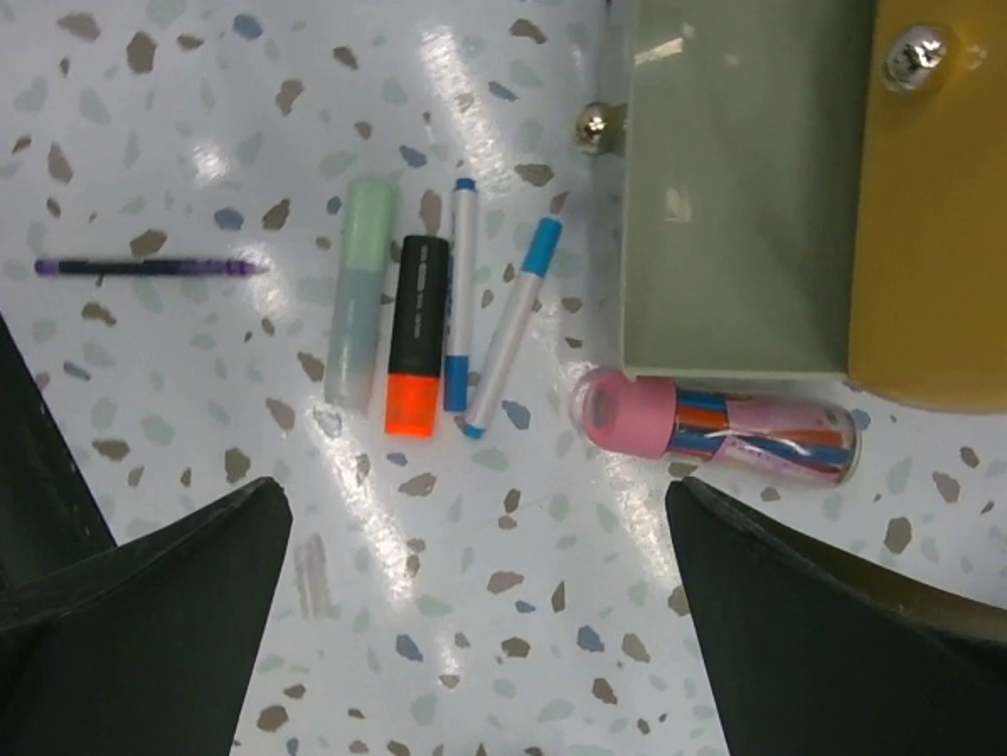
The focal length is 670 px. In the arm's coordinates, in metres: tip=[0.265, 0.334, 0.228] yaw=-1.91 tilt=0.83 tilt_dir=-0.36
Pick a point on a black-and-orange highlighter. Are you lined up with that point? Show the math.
Black-and-orange highlighter: pixel (415, 332)
Where the gripper would land if lowered vertically: (469, 422)
Error right in the image: about -0.028 m
Error up in the image: about 0.047 m
Image right, in the arm's axes = (cos(yaw), sin(yaw)) = (cos(-1.91), sin(-1.91)) = (-0.333, -0.943)
Image up, in the arm's axes = (-sin(yaw), cos(yaw)) = (0.943, -0.333)
Move = error right * image right + error up * image up = -0.028 * (-0.333, -0.943) + 0.047 * (0.943, -0.333) = (0.054, 0.011) m
Target = tip + move = (0.265, 0.334) + (0.054, 0.011) = (0.319, 0.345) m
Length of the move = sqrt(0.054^2 + 0.011^2) = 0.055 m
Lined up (within 0.02 m)? 0.055 >= 0.02, so no
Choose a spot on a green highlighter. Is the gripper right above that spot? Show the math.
Green highlighter: pixel (362, 293)
Where the gripper would land if lowered vertically: (469, 422)
Error right in the image: about -0.056 m
Error up in the image: about 0.068 m
Image right, in the arm's axes = (cos(yaw), sin(yaw)) = (cos(-1.91), sin(-1.91)) = (-0.333, -0.943)
Image up, in the arm's axes = (-sin(yaw), cos(yaw)) = (0.943, -0.333)
Move = error right * image right + error up * image up = -0.056 * (-0.333, -0.943) + 0.068 * (0.943, -0.333) = (0.083, 0.030) m
Target = tip + move = (0.265, 0.334) + (0.083, 0.030) = (0.348, 0.364) m
Length of the move = sqrt(0.083^2 + 0.030^2) = 0.088 m
Lined up (within 0.02 m)? 0.088 >= 0.02, so no
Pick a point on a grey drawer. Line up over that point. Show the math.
Grey drawer: pixel (738, 177)
Where the gripper would land if lowered vertically: (469, 422)
Error right in the image: about 0.136 m
Error up in the image: about 0.126 m
Image right, in the arm's axes = (cos(yaw), sin(yaw)) = (cos(-1.91), sin(-1.91)) = (-0.333, -0.943)
Image up, in the arm's axes = (-sin(yaw), cos(yaw)) = (0.943, -0.333)
Move = error right * image right + error up * image up = 0.136 * (-0.333, -0.943) + 0.126 * (0.943, -0.333) = (0.074, -0.170) m
Target = tip + move = (0.265, 0.334) + (0.074, -0.170) = (0.339, 0.164) m
Length of the move = sqrt(0.074^2 + (-0.170)^2) = 0.185 m
Lined up to begin with (within 0.02 m)? 0.185 >= 0.02, so no
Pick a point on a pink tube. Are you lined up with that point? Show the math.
Pink tube: pixel (719, 420)
Where the gripper would land if lowered vertically: (469, 422)
Error right in the image: about 0.124 m
Error up in the image: about 0.004 m
Image right, in the arm's axes = (cos(yaw), sin(yaw)) = (cos(-1.91), sin(-1.91)) = (-0.333, -0.943)
Image up, in the arm's axes = (-sin(yaw), cos(yaw)) = (0.943, -0.333)
Move = error right * image right + error up * image up = 0.124 * (-0.333, -0.943) + 0.004 * (0.943, -0.333) = (-0.038, -0.118) m
Target = tip + move = (0.265, 0.334) + (-0.038, -0.118) = (0.227, 0.216) m
Length of the move = sqrt((-0.038)^2 + (-0.118)^2) = 0.124 m
Lined up (within 0.02 m)? 0.124 >= 0.02, so no
